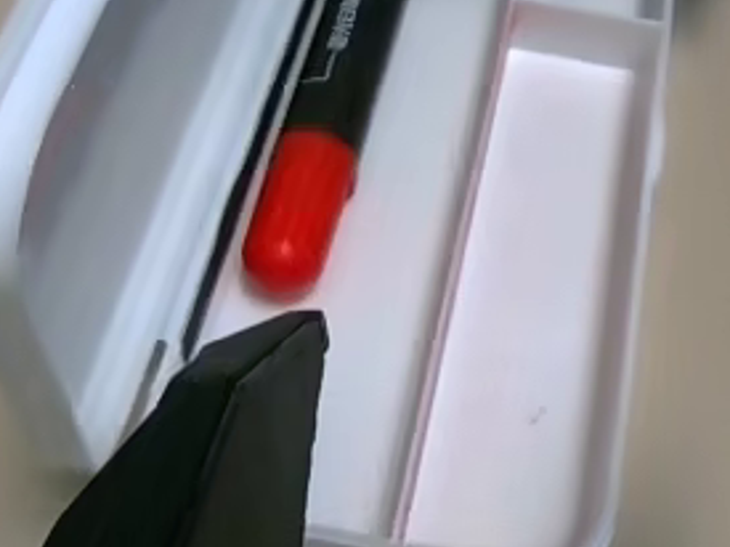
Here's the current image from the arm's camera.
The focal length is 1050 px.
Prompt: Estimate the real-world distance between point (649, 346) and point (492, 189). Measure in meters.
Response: They're about 0.049 m apart.

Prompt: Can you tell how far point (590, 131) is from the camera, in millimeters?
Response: Estimated at 242 mm.

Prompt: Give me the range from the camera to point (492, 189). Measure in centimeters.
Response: Approximately 23.2 cm.

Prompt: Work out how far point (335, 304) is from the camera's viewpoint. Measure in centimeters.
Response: Estimated at 21.5 cm.

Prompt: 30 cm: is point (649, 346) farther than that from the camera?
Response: no

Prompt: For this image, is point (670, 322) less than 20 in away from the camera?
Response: yes

